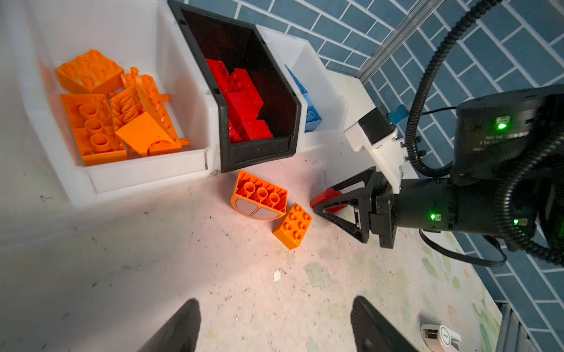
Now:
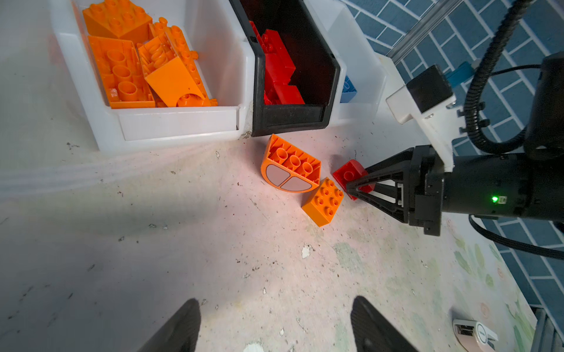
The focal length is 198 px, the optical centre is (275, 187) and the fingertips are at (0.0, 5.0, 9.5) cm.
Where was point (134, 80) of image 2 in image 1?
[106, 131]
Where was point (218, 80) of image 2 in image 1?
[188, 121]
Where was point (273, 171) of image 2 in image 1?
[241, 204]
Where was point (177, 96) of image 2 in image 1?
[148, 143]
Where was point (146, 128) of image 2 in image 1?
[117, 180]
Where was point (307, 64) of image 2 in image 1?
[273, 99]
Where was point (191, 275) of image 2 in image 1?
[163, 311]
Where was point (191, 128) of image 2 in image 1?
[160, 173]
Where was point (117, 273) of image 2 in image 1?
[90, 318]
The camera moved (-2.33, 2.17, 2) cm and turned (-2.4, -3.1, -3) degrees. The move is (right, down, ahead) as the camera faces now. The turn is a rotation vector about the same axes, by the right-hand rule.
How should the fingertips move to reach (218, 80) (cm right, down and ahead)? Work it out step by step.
Same point in image 1: (188, 121)
Lens distortion: small
With the camera's turn undone = (188, 121) rotated by (2.4, 3.1, 3) degrees = (203, 109)
Disparity in y = 109 - 80 = 29 px
Pixels from centre = 109 - 187 = -78 px
Depth = (focal length * move down - pixels from centre * move ahead) / disparity = (198 * 2.17 - (-78) * 2) / 29 = (429.66 - (-156)) / 29 = 585.66 / 29 = 20.2 cm
Right of the camera: about -5.9 cm
Down from the camera: about -10.4 cm
From the fingertips = (right, down, depth) - fingertips = (-5.9, -10.4, 20.2) - (0.0, 5.0, 9.5) = (-5.9, -15.4, 10.7) cm
Between the fingers? no
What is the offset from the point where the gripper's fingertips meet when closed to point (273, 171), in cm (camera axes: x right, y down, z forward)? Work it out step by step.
Same point in image 1: (241, 204)
Lens distortion: small, but non-square pixels can throw off triangulation
Depth: about 20.1 cm
Right of the camera = (x - centre x) * depth / focal length = (273 - 275) * 20.1 / 198 = -0.2 cm
Down from the camera = (y - centre y) * depth / focal length = (171 - 187) * 20.1 / 198 = -1.6 cm
From the fingertips = (right, down, depth) - fingertips = (-0.2, -1.6, 20.1) - (0.0, 5.0, 9.5) = (-0.2, -6.6, 10.6) cm
Between the fingers? no
